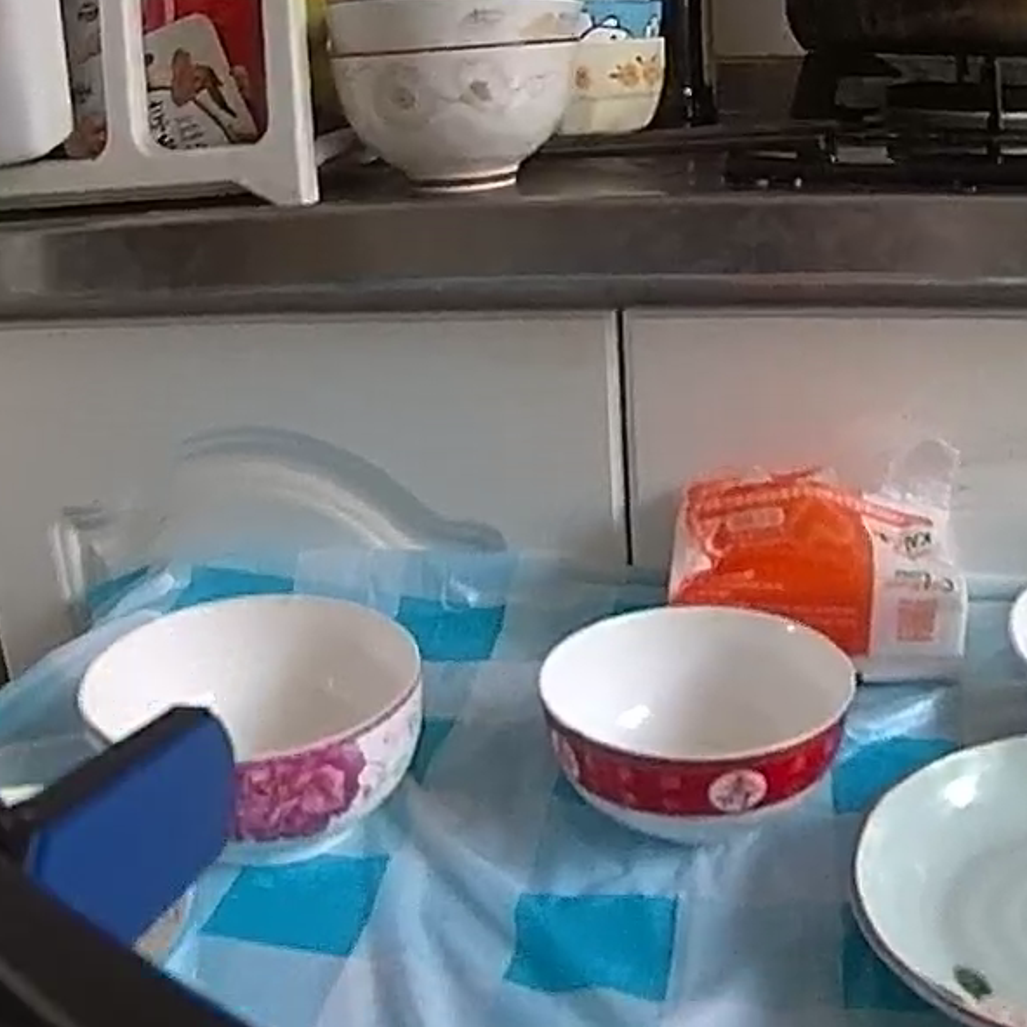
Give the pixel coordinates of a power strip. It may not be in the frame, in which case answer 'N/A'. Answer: N/A
